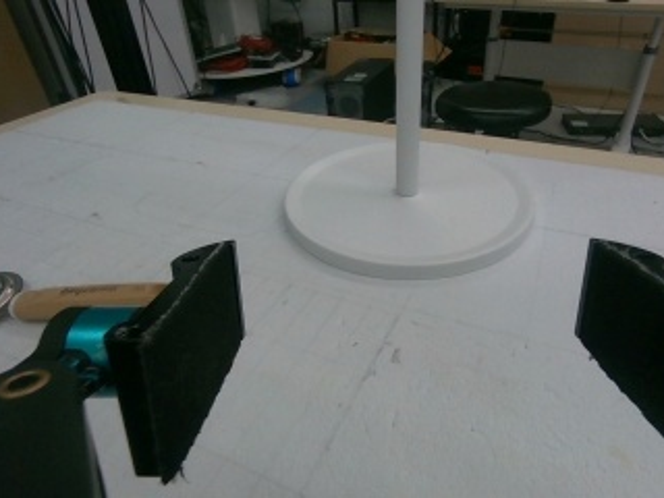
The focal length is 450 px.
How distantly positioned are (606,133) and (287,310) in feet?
7.257

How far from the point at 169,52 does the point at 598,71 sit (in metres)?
2.067

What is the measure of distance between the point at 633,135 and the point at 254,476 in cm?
235.5

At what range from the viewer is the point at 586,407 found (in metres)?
0.215

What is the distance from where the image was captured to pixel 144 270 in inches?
13.33

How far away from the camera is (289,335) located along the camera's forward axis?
10.72 inches

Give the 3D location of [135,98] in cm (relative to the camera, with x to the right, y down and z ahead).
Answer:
(-29.9, -23.1, 70.9)

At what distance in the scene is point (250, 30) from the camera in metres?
3.270

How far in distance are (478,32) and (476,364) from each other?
253.6 centimetres

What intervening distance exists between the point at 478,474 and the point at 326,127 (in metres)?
0.437

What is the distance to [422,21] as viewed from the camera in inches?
11.95

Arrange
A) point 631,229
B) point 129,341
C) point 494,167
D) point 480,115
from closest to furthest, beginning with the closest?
point 129,341 < point 631,229 < point 494,167 < point 480,115

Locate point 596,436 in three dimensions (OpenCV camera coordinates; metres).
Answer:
(0.124, 0.088, 0.202)

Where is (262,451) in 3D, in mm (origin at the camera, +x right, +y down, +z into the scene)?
(-32, 95, 213)

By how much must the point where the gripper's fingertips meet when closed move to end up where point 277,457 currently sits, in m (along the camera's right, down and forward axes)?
(-0.042, 0.090, 0.099)

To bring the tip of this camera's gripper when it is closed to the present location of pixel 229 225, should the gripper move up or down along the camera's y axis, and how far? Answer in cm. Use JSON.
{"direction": "up", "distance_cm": 2.6}

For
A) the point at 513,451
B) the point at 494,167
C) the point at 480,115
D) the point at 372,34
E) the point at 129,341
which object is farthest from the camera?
the point at 372,34

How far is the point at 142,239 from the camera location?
0.374 metres

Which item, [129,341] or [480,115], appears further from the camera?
[480,115]

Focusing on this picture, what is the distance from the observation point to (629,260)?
0.263ft

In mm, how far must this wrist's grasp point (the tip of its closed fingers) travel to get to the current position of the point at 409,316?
172

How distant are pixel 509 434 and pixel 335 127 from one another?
42.1 centimetres

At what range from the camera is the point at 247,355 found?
0.262 metres

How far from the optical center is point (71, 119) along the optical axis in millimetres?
642

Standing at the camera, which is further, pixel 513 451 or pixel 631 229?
pixel 631 229

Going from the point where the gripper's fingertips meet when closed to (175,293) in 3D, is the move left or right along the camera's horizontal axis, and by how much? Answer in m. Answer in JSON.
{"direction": "left", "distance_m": 0.043}

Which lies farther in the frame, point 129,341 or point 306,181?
point 306,181
